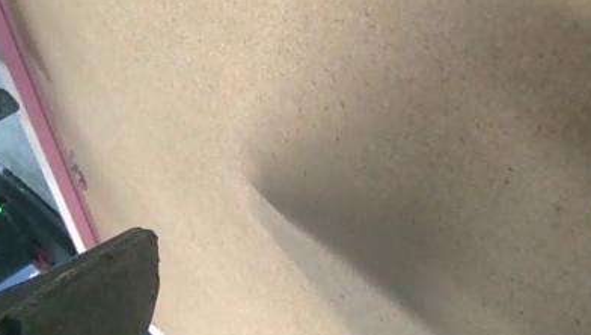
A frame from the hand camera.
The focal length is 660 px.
Prompt: Determine the distance from point column 315, row 279 to point column 474, row 15. (in m) A rough figure will do.
Response: 0.12 metres

Prompt: If I'm looking through this camera, how far away is point column 315, row 279 (m)? A rough figure will do.
Response: 0.21 metres

Prompt: Estimate how far point column 294, row 21 lies from point column 52, row 260 in the physical scene. (in m) A rough figure will do.
Response: 0.45 metres

Prompt: Point column 368, row 106 closer than 0.2 metres to the lens? True or false?
Response: True

Prompt: Point column 344, row 98 from point column 486, row 85, distance (m)? A rough figure will do.
Response: 0.04 metres

Prompt: Which is further off, point column 52, row 260 or point column 486, row 85?
Response: Point column 52, row 260

Prompt: how far past point column 474, row 15 is point column 344, row 98, depth-wise
(in m) A rough figure will do.
Response: 0.04 metres

